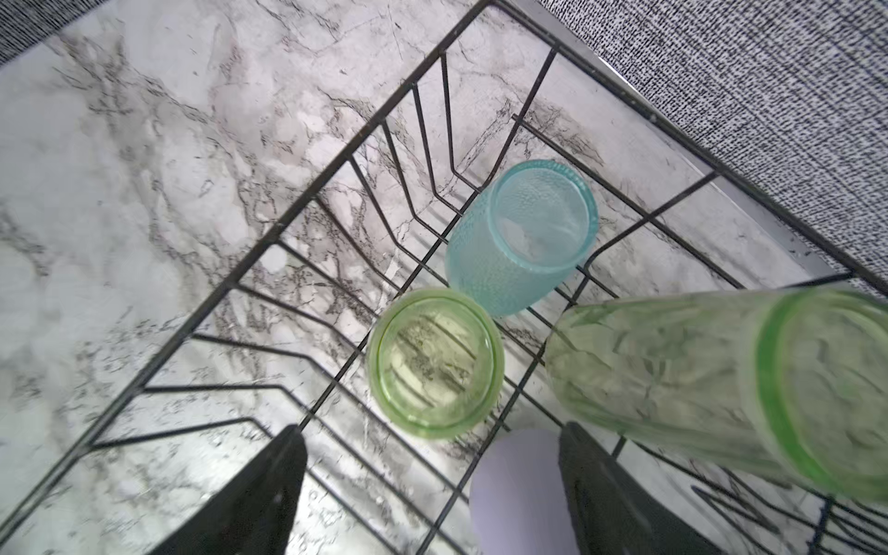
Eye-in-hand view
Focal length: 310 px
If the blue cup located at column 519, row 239 were mistakenly moved to exactly where the tall green cup located at column 696, row 385 is, would it shift to the right or left?
right

After rotating the photo 90 degrees counterclockwise, is the tall green cup located at column 696, row 385 lower or higher than the short green cup located at column 435, row 363?
higher

